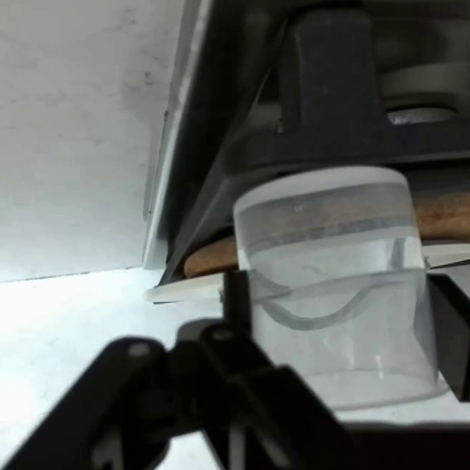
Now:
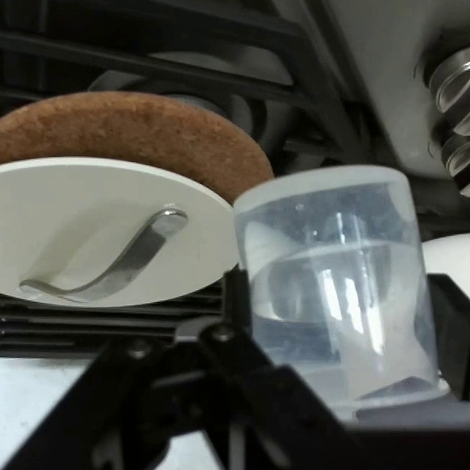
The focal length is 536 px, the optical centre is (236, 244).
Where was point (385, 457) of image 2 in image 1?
on the gripper
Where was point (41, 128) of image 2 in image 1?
hidden
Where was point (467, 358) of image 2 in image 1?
on the gripper
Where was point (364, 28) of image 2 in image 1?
out of view
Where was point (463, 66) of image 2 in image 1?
out of view
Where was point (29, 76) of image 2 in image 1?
hidden
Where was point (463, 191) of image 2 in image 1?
out of view
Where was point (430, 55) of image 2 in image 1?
out of view
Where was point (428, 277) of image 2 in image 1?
on the gripper
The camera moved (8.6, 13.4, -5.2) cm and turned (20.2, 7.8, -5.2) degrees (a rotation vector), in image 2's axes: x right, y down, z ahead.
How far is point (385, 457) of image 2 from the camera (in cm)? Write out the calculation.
Same point in image 1: it moves with the camera, so can't triangulate
Estimated depth ≈ 8.8 cm
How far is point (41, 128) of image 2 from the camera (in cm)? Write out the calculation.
Same point in image 1: hidden, so can't triangulate
Estimated depth ≈ 25.7 cm
